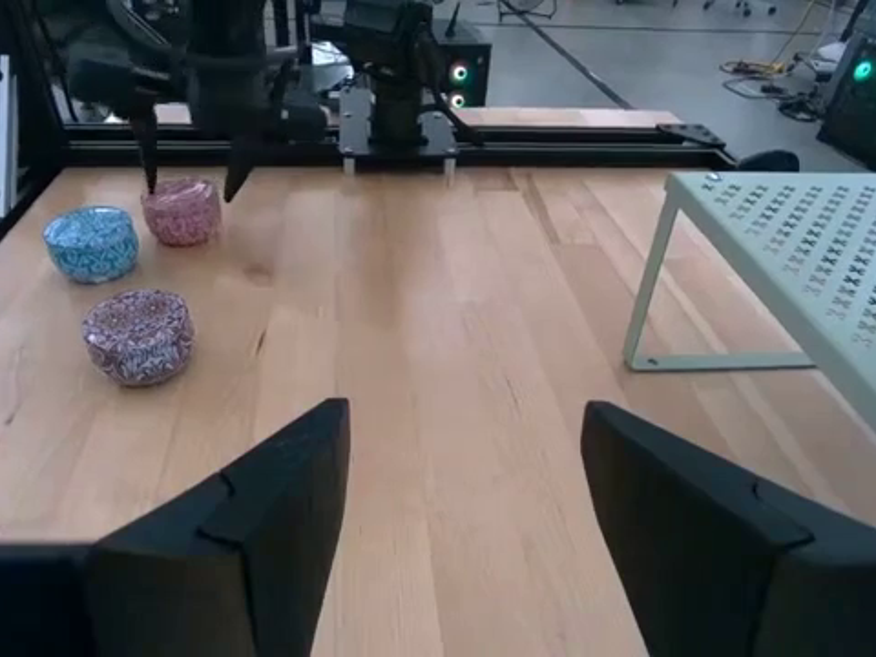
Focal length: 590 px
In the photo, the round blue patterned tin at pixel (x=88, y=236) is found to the left of the gripper.
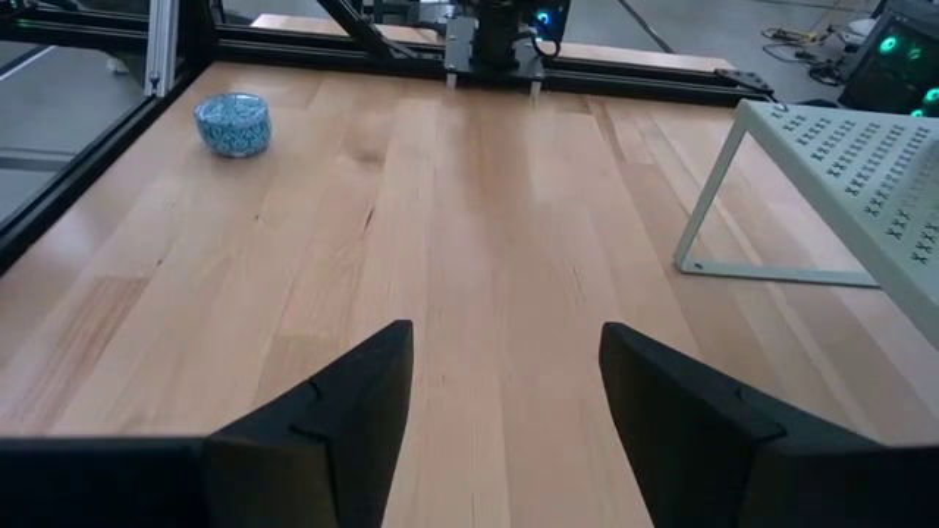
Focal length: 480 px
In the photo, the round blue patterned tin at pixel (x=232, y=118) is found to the left of the gripper.
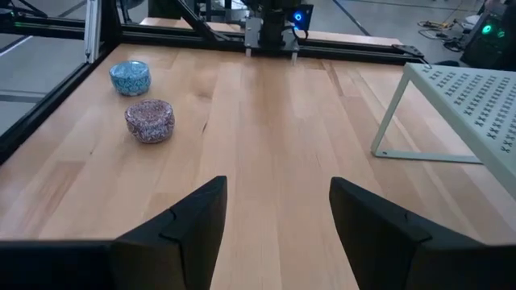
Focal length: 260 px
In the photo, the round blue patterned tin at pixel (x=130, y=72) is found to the left of the gripper.
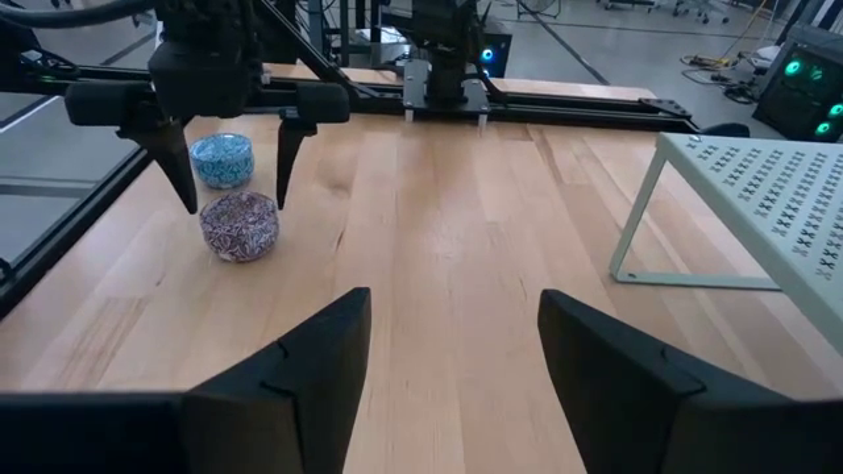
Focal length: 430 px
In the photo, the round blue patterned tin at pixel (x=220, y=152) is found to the left of the gripper.
